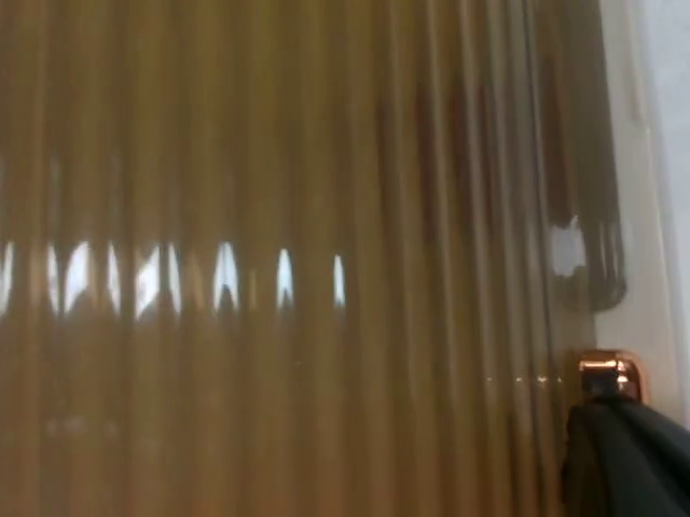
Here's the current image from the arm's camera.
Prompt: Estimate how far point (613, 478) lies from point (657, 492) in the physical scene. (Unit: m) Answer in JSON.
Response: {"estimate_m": 0.006}

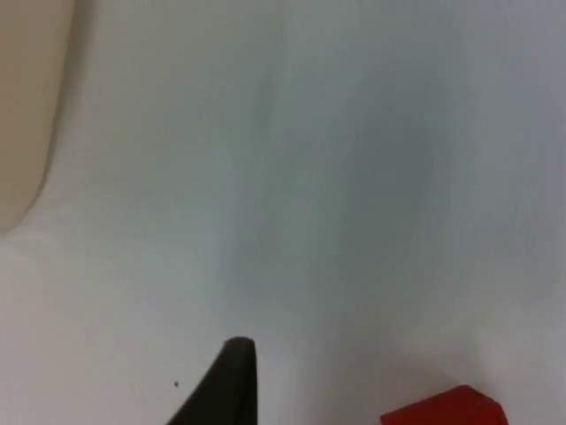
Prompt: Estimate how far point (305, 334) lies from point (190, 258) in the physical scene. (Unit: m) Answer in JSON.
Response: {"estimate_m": 0.077}

